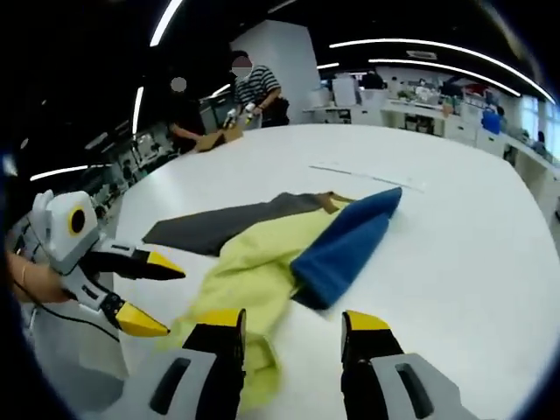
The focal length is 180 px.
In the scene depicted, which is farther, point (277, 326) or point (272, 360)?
point (277, 326)

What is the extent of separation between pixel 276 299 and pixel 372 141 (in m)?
0.624

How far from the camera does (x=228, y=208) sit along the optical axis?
1.251 feet

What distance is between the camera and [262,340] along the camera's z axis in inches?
5.81

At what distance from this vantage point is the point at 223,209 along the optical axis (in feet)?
1.259

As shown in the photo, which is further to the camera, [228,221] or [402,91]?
[402,91]

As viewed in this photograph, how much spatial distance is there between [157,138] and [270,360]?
5638mm

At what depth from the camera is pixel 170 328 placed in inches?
7.10

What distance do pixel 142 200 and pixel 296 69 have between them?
118.97 inches

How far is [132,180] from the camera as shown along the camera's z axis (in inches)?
128.00

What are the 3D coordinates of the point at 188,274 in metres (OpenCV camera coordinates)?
(-0.159, 0.077, 0.255)

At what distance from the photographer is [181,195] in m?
0.544

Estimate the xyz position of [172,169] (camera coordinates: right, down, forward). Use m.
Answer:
(-0.788, -0.379, 1.031)

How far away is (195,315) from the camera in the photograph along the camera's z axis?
15.6 centimetres

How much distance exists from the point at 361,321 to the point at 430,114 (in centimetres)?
233.6

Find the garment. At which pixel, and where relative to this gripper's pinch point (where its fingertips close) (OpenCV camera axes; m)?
(262, 262), offset (-0.041, -0.013, 0.077)

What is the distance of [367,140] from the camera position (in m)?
0.581

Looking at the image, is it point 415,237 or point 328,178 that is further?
point 328,178
